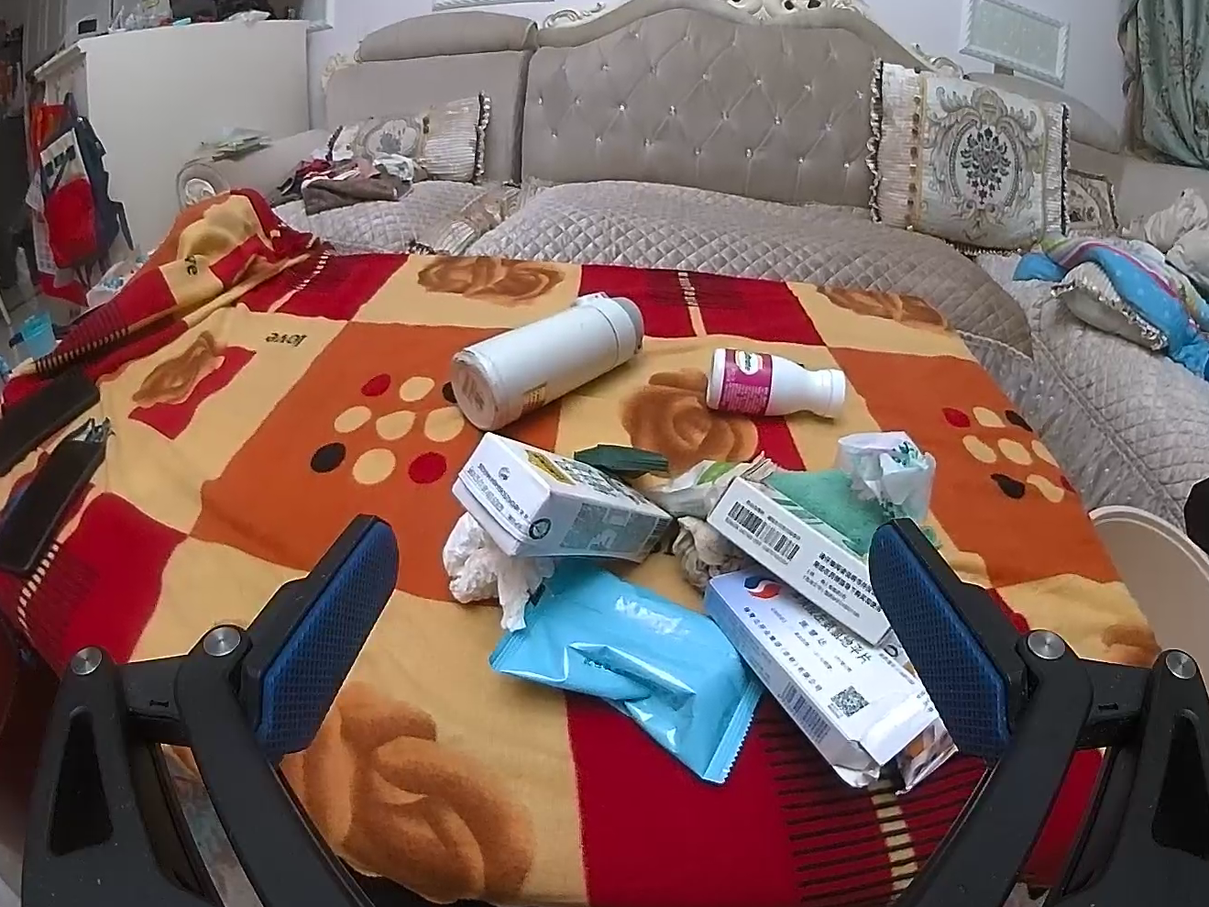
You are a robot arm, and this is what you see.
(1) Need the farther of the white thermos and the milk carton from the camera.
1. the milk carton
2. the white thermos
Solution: 2.
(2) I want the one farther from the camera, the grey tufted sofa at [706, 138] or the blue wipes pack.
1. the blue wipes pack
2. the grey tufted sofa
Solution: 2.
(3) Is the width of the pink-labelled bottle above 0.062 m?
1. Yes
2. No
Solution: 2.
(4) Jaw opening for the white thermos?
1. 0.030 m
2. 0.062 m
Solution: 2.
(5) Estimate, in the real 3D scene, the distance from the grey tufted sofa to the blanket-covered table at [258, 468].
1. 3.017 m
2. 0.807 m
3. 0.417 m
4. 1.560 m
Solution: 4.
